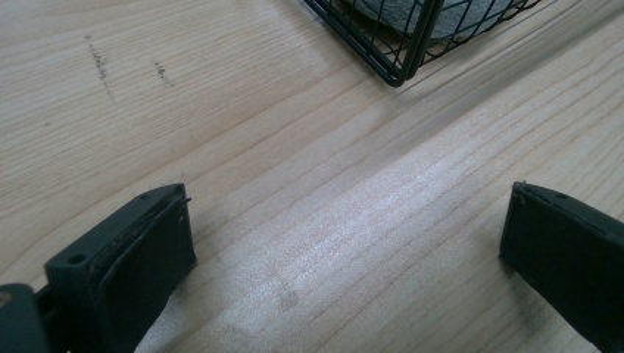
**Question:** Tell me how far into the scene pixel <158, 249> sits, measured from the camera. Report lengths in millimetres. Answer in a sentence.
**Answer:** In this image, the depth of pixel <158, 249> is roughly 69 millimetres.

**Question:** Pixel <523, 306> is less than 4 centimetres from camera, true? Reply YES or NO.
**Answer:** NO

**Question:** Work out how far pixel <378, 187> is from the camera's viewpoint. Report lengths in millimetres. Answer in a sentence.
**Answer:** Looking through the camera, pixel <378, 187> is about 107 millimetres away.

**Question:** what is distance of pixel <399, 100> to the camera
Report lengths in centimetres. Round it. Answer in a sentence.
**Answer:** The range from the camera to pixel <399, 100> is 12 centimetres.

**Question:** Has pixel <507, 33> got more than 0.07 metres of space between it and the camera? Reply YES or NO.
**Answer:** YES

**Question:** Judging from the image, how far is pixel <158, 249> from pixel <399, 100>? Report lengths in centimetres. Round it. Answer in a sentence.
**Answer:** The distance separating pixel <158, 249> and pixel <399, 100> is roughly 10 centimetres.

